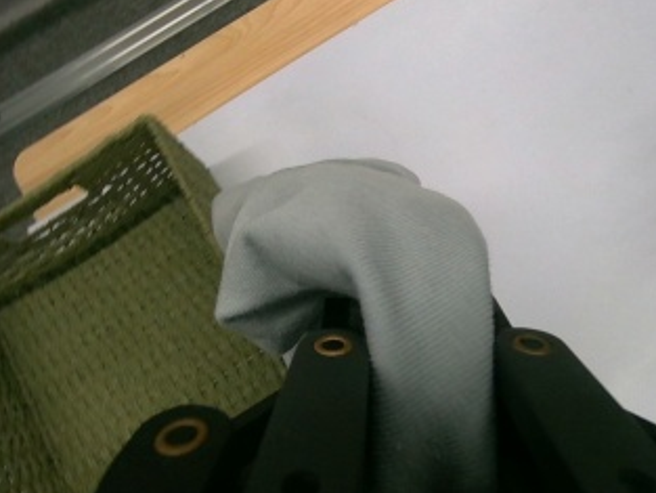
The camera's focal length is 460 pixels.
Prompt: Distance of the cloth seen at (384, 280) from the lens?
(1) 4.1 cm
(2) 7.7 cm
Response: (2)

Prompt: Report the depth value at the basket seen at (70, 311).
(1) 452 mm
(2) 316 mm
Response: (1)

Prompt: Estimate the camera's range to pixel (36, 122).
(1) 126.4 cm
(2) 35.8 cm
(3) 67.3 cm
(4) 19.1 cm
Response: (1)

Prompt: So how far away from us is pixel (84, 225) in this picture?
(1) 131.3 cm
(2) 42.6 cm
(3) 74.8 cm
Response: (2)

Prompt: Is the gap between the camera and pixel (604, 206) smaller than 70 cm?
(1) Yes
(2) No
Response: (1)

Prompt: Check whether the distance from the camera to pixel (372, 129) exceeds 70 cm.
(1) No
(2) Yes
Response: (1)

